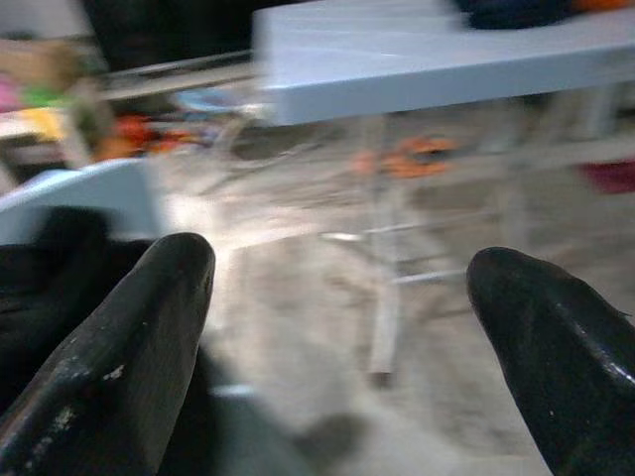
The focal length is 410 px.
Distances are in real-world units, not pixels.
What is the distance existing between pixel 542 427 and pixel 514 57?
470 millimetres

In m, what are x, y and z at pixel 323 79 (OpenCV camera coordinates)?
(0.003, -0.172, 0.438)

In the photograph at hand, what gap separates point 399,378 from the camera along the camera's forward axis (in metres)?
0.922

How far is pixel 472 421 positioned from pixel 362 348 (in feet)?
0.935

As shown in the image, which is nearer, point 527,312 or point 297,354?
point 527,312

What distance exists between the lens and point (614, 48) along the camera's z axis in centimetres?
43.9

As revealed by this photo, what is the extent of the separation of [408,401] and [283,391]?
27.9 cm

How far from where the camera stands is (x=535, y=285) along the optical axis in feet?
0.258

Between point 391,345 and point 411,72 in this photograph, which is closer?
point 411,72

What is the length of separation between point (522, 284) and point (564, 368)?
0.063 feet

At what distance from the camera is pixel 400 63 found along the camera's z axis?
1.508 feet

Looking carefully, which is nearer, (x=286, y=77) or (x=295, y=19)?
(x=286, y=77)

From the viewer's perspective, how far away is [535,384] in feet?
0.249

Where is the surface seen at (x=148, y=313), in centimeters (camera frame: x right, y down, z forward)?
(-2.9, 1.3, 6.7)

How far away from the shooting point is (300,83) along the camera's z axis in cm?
43.5

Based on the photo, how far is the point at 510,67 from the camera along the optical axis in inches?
17.36

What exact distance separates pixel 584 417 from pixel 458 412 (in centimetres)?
90.4

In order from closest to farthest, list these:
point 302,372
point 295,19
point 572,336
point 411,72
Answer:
point 572,336, point 411,72, point 295,19, point 302,372

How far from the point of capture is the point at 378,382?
3.015 ft

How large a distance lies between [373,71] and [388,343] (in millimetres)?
696

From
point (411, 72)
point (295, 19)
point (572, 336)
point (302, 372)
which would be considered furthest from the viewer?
point (302, 372)

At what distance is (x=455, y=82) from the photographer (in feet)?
1.457

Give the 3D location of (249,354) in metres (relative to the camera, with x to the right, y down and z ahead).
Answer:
(-0.178, 0.290, 1.003)
